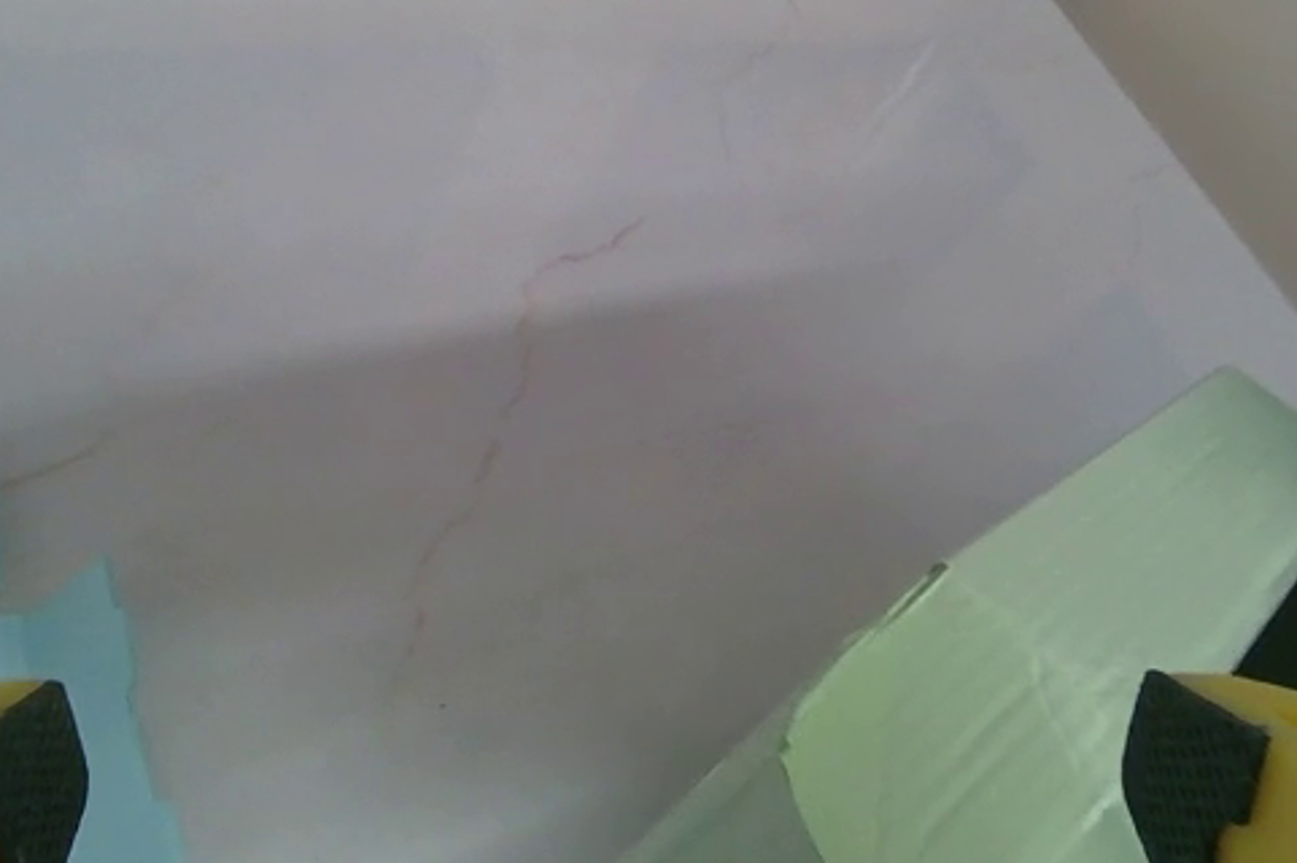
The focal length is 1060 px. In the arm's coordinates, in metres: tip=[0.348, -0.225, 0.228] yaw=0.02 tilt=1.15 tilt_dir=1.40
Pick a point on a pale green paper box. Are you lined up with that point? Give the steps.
Pale green paper box: at (918, 823)
Where the gripper would land, going straight down: below the image
Error right in the image ≈ 0.071 m
Error up in the image ≈ 0.009 m
Image right, in the arm's axes = (cos(yaw), sin(yaw)) = (cos(0.02), sin(0.02)) = (1.000, 0.020)
Image up, in the arm's axes = (-sin(yaw), cos(yaw)) = (-0.020, 1.000)
Move = error right * image right + error up * image up = 0.071 * (1.000, 0.020) + 0.009 * (-0.020, 1.000) = (0.071, 0.010) m
Target = tip + move = (0.348, -0.225) + (0.071, 0.010) = (0.419, -0.215) m
Distance to move = sqrt(0.071^2 + 0.010^2) = 0.072 m
Lined up (within 0.02 m)? 0.072 >= 0.02, so no
